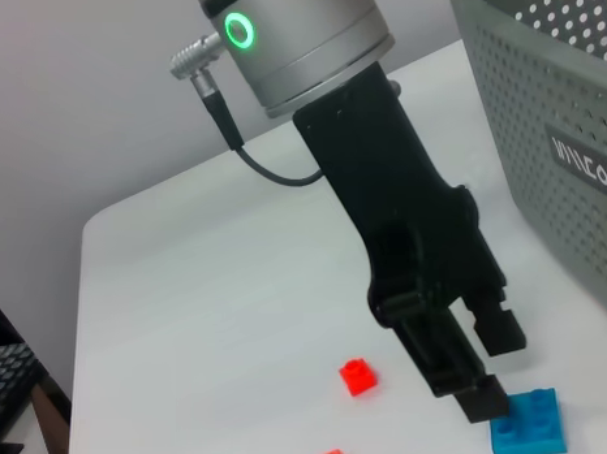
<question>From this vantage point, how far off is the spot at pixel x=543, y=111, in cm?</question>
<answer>36.4 cm</answer>
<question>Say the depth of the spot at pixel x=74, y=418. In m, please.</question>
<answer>0.531 m</answer>
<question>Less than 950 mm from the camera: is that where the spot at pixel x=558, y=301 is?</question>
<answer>yes</answer>
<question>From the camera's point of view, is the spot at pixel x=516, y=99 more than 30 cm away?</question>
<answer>yes</answer>
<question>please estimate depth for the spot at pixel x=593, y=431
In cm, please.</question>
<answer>36.2 cm</answer>
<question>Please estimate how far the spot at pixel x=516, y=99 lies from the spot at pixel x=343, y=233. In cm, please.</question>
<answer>22.0 cm</answer>
